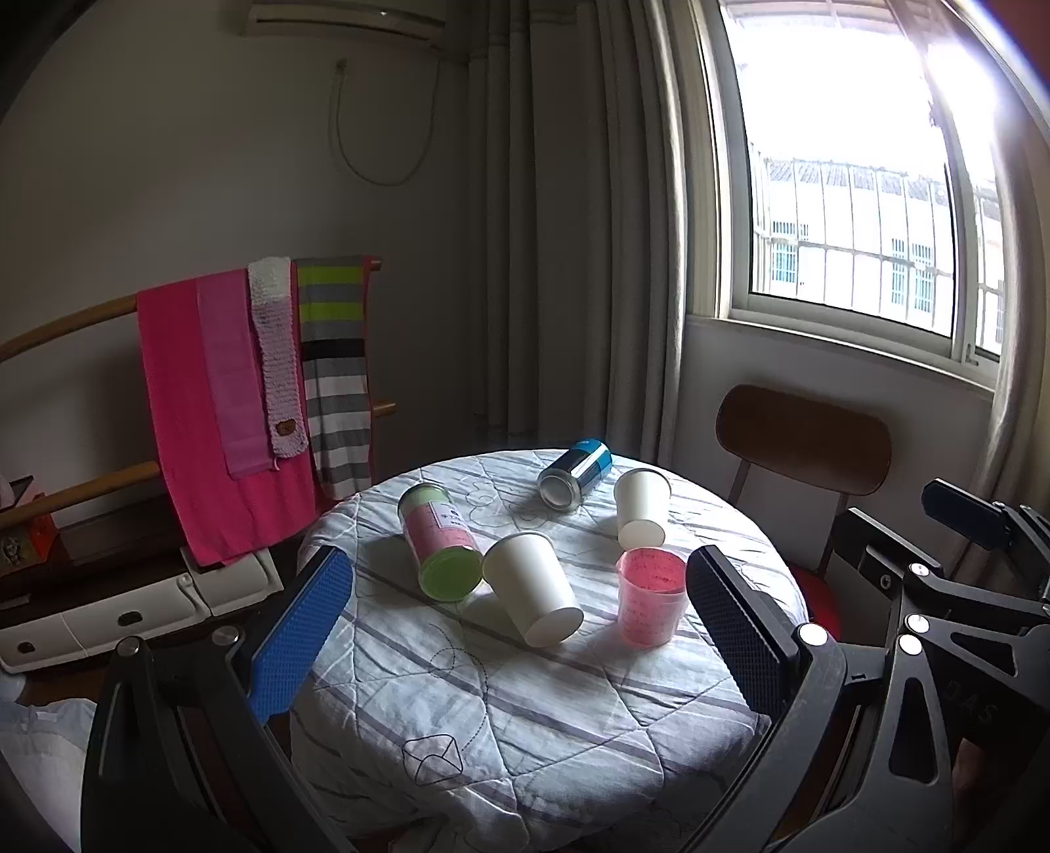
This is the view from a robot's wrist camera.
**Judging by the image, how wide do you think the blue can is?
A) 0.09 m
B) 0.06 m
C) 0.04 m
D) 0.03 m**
B

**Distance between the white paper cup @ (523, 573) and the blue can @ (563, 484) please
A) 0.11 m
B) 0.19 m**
B

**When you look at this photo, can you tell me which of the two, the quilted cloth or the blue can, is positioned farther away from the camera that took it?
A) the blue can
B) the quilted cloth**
A

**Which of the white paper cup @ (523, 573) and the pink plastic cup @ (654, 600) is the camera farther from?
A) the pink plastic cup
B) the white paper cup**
B

